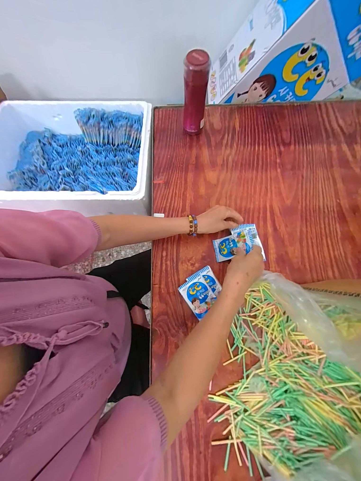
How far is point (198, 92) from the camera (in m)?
0.434
